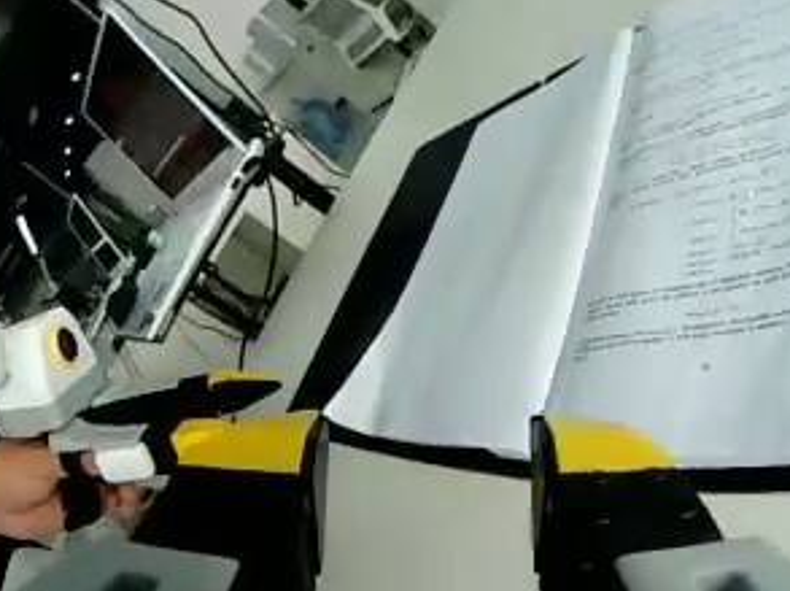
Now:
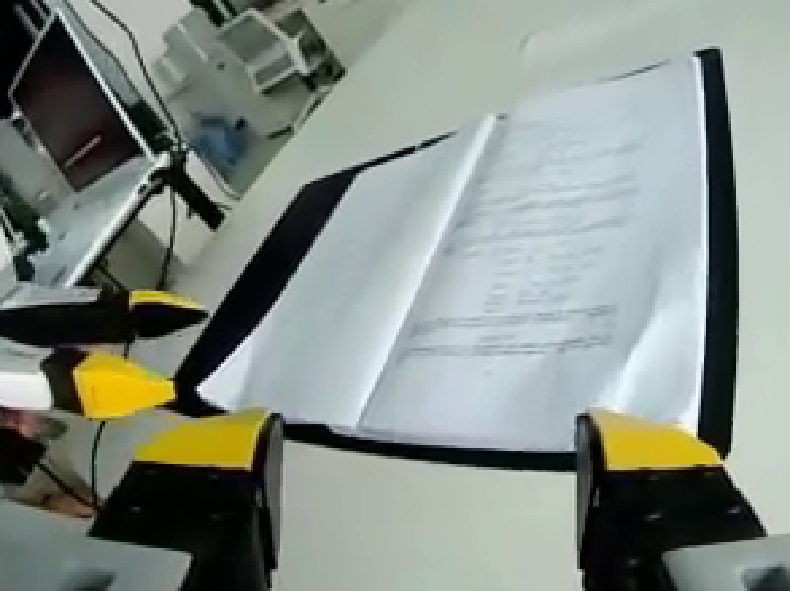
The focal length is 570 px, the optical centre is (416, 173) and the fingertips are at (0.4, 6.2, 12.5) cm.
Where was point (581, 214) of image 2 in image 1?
[782, 128]
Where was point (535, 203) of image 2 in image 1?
[716, 123]
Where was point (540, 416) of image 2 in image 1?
out of view
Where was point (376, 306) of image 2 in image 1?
[533, 285]
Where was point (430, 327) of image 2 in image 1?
[612, 306]
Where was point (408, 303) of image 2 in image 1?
[576, 276]
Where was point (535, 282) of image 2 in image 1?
[745, 227]
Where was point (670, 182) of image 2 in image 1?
out of view
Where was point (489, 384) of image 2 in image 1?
[711, 378]
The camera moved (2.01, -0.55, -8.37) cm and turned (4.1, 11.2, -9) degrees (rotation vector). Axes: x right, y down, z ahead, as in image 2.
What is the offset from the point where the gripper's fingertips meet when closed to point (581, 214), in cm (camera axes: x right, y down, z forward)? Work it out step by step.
Same point in image 1: (782, 128)
Lens distortion: too large to triangulate
Depth by eye ≈ 32.8 cm
Right of the camera ≈ 9.7 cm
Down from the camera ≈ 2.4 cm
From the fingertips = (right, down, depth) − fingertips = (9.7, 2.4, 32.8) − (0.4, 6.2, 12.5) = (9.3, -3.8, 20.3) cm
Between the fingers? no
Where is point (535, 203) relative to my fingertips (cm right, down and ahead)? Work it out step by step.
Same point in image 1: (716, 123)
Lens distortion: too large to triangulate
Depth by eye ≈ 36.1 cm
Right of the camera = (x − centre x) × depth ÷ focal length = (535 − 416) × 36.1 ÷ 570 = 7.5 cm
Down from the camera = (y − centre y) × depth ÷ focal length = (203 − 173) × 36.1 ÷ 570 = 1.9 cm
From the fingertips = (right, down, depth) − fingertips = (7.5, 1.9, 36.1) − (0.4, 6.2, 12.5) = (7.1, -4.3, 23.6) cm
Between the fingers? no
